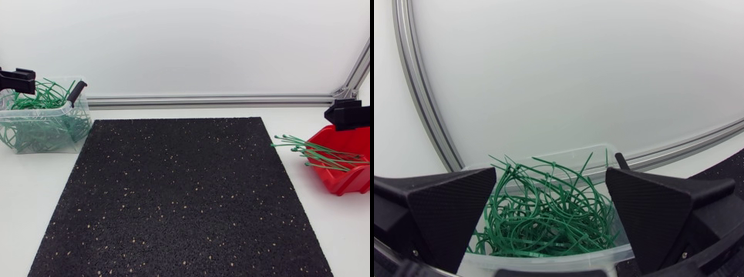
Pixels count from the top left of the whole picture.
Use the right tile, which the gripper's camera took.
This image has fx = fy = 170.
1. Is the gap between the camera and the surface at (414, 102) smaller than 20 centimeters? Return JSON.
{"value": false}
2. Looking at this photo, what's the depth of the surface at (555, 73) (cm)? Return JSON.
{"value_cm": 35.4}
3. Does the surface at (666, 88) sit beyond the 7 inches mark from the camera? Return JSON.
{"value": true}
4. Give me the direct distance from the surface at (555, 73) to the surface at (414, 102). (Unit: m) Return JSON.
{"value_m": 0.350}
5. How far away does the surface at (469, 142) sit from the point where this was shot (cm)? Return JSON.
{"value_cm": 42.4}
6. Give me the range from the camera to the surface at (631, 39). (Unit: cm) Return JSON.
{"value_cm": 31.7}
